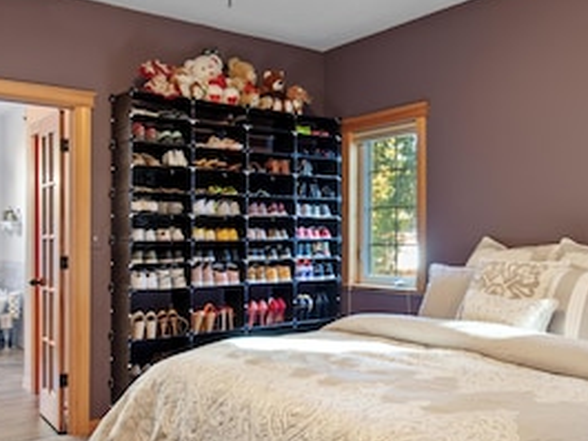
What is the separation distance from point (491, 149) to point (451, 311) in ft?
3.93

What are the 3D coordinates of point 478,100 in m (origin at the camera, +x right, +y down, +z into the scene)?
(1.13, -0.73, 4.02)

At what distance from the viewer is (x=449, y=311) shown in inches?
127

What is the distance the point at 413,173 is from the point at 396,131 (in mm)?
325

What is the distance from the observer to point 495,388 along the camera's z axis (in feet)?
6.14

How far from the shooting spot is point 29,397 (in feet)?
16.8

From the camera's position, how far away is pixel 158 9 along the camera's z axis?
4453 millimetres

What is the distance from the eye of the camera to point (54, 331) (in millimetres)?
4460

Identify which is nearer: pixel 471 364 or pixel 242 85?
pixel 471 364

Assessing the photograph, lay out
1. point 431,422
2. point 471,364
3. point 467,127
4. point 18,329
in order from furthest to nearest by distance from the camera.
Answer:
point 18,329 → point 467,127 → point 471,364 → point 431,422

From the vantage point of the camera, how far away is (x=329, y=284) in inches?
198

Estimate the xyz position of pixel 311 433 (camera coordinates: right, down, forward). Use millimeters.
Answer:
(52, 545, 1712)

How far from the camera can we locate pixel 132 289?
13.7 ft

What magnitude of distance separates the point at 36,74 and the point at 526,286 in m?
3.04

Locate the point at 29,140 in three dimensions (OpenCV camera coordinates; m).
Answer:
(-1.84, -0.56, 4.99)

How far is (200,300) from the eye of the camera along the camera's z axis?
4.64 meters

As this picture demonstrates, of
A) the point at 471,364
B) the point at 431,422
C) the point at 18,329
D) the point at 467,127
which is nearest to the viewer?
the point at 431,422

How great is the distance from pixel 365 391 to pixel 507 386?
16.3 inches

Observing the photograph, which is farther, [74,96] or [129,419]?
[74,96]

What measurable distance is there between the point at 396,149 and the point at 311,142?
620mm

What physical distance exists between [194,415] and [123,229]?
2279 mm

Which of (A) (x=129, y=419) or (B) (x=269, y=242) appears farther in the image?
(B) (x=269, y=242)

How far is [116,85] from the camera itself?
173 inches
